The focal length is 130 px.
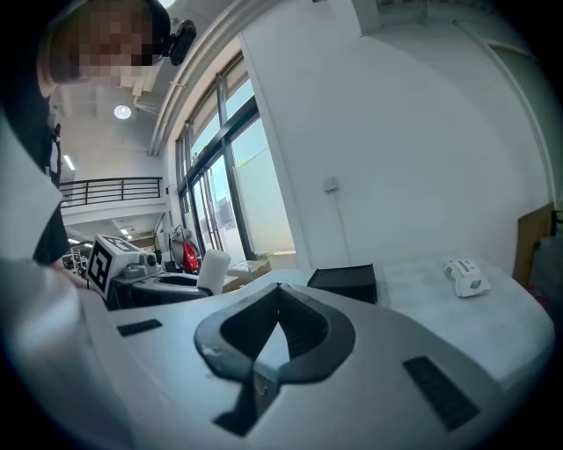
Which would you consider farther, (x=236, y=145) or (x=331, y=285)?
(x=236, y=145)

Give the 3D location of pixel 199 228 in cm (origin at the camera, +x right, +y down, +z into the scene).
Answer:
(-179.9, 16.5, 265.2)

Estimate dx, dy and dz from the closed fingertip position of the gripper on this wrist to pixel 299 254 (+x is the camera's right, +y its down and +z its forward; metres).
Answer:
(0.147, 0.198, 0.878)

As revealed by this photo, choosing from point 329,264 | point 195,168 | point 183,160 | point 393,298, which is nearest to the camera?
point 393,298

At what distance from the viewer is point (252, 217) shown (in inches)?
67.83

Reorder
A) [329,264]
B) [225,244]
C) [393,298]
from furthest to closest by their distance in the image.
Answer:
[225,244] > [329,264] > [393,298]

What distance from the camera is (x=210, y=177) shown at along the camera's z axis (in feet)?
7.250

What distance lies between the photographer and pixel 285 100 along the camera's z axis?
89.0 cm

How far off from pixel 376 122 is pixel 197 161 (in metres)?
2.851

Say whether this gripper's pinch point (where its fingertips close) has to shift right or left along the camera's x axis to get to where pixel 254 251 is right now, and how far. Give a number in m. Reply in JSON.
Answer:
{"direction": "left", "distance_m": 0.357}

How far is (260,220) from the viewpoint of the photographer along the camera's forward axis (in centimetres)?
165.2

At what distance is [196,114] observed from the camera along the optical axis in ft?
8.984

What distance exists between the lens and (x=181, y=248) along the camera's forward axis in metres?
2.283

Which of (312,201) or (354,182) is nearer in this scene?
(354,182)

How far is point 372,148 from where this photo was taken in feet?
2.093

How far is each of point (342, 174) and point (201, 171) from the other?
261.0cm

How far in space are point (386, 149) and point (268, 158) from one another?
120.8 cm

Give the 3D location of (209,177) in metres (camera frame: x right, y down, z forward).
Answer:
(-1.322, -0.810, 2.231)

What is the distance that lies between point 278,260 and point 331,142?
1.444 m

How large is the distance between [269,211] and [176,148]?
432.9 cm

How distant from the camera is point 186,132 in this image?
114.74 inches

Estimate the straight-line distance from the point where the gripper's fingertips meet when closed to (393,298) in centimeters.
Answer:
48.2

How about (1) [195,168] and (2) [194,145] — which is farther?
(2) [194,145]

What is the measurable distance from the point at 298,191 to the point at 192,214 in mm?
2787

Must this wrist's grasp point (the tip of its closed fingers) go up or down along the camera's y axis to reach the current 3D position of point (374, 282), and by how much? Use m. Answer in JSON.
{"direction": "down", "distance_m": 0.145}

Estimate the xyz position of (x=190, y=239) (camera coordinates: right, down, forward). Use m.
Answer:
(-1.935, 0.386, 2.507)

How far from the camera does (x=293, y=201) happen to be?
3.163 feet
